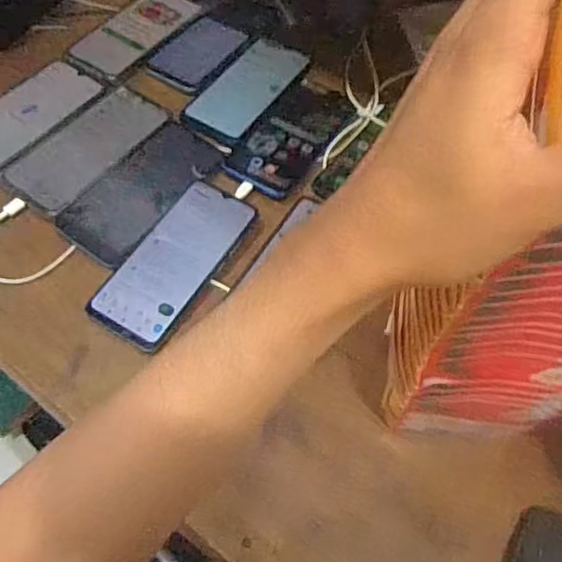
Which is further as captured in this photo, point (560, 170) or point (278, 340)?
point (278, 340)

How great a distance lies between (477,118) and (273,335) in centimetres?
10.2

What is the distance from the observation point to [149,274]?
518 mm

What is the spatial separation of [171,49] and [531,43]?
1.823 ft

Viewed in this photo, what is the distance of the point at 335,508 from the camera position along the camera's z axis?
0.439 meters

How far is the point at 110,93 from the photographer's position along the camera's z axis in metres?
0.637

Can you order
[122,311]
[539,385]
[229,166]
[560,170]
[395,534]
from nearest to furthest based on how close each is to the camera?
[560,170]
[539,385]
[395,534]
[122,311]
[229,166]

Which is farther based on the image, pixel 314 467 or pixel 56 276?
pixel 56 276

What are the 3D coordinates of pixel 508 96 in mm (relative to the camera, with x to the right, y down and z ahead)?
(73, -59, 192)

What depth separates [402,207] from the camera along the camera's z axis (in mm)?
206

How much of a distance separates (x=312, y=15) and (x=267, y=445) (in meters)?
0.500

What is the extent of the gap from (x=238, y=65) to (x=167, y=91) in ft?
0.283

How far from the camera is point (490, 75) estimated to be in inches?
7.55

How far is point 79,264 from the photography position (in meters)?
0.529

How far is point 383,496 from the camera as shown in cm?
44.1

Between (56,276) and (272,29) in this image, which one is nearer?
(56,276)

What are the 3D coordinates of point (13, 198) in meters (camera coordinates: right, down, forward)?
(-0.256, -0.079, 0.571)

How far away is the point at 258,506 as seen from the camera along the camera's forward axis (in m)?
0.434

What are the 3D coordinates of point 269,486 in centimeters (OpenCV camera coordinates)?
(-0.9, 15.4, 44.2)

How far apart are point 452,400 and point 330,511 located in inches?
5.24

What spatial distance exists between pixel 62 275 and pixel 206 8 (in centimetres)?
38.7

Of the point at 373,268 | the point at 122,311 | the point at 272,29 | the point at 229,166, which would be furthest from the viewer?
the point at 272,29

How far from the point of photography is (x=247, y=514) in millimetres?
429
